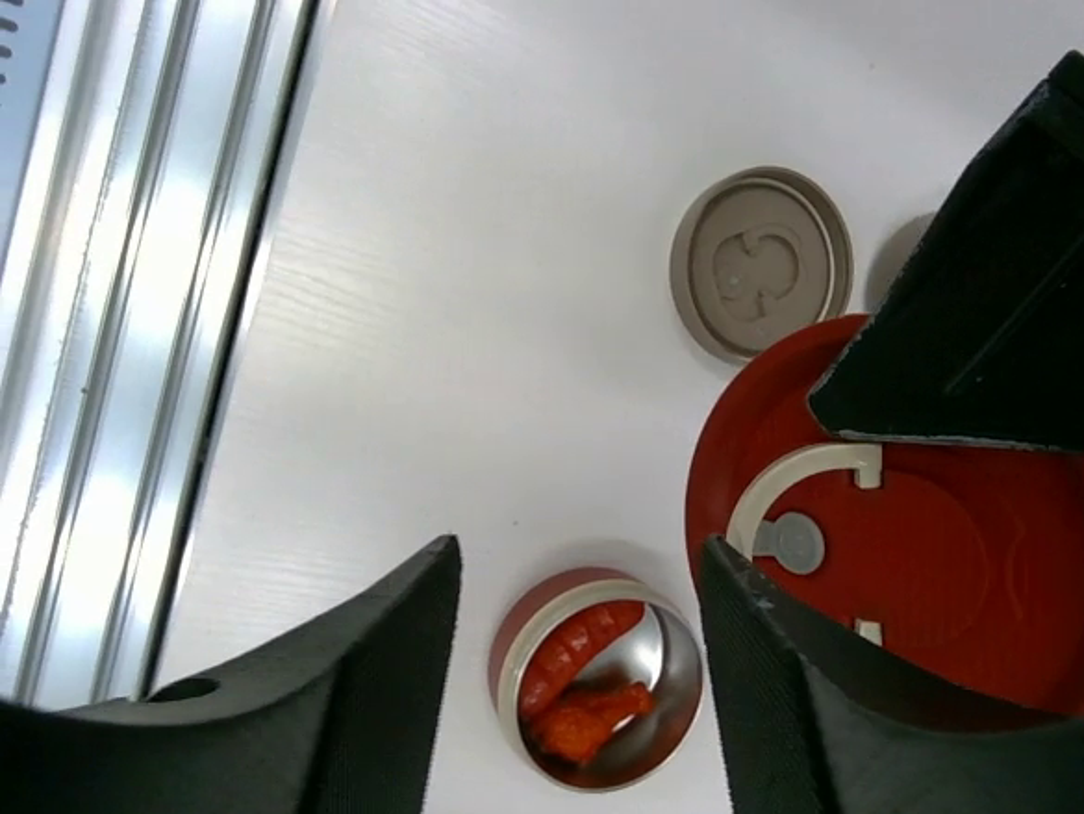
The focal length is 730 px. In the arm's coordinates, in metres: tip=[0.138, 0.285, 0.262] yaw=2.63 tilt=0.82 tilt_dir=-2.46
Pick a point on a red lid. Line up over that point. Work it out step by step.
Red lid: at (1020, 573)
Going straight down, the gripper lands at: (400, 433)
Gap right in the image ≈ 0.088 m
Gap up in the image ≈ -0.005 m
Image right, in the arm's axes = (cos(yaw), sin(yaw)) = (cos(2.63), sin(2.63)) = (-0.872, 0.490)
Image up, in the arm's axes = (-sin(yaw), cos(yaw)) = (-0.490, -0.872)
Move = gap right × image right + gap up × image up = 0.088 × (-0.872, 0.490) + (-0.005) × (-0.490, -0.872) = (-0.074, 0.047) m
New position = tip + move = (0.138, 0.285) + (-0.074, 0.047) = (0.064, 0.332) m
Length of the move = √((-0.074)² + 0.047²) = 0.088 m
Lined up to begin with (within 0.02 m)? 0.088 ≥ 0.02, so no
